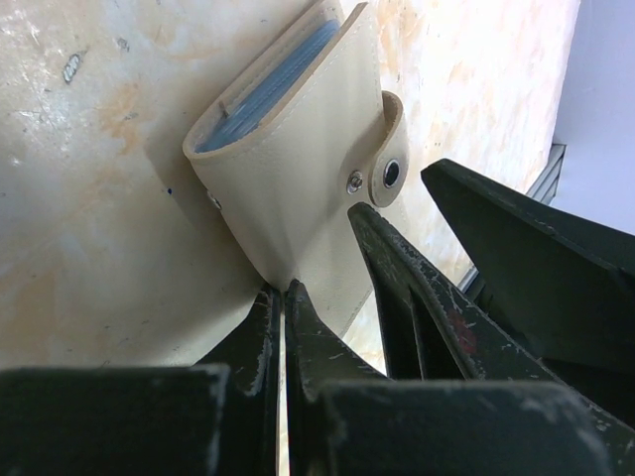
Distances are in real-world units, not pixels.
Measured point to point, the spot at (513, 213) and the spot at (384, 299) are 4.8 centimeters apart.
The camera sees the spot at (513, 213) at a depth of 13.1 centimeters.
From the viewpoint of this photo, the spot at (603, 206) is 61.6 centimeters away.
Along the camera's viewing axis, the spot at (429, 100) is 22.4 centimeters out.
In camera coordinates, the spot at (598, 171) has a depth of 59.6 centimeters.
